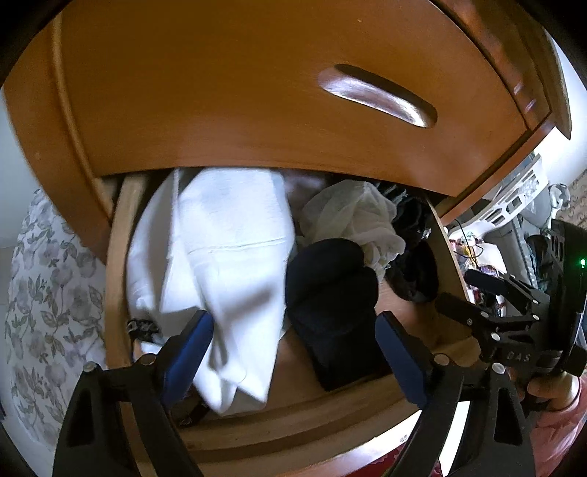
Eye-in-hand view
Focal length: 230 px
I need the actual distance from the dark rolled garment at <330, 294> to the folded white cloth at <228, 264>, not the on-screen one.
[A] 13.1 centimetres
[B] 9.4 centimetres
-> [B] 9.4 centimetres
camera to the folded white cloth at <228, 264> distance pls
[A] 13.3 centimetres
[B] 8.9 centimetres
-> [A] 13.3 centimetres
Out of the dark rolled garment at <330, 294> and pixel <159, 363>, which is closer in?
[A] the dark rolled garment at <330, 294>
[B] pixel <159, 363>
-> [B] pixel <159, 363>
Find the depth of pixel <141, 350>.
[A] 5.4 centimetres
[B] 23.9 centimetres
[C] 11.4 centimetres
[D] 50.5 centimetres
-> [C] 11.4 centimetres
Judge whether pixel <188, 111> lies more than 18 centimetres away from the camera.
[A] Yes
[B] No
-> [B] No
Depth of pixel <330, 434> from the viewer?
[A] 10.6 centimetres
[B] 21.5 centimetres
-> [A] 10.6 centimetres
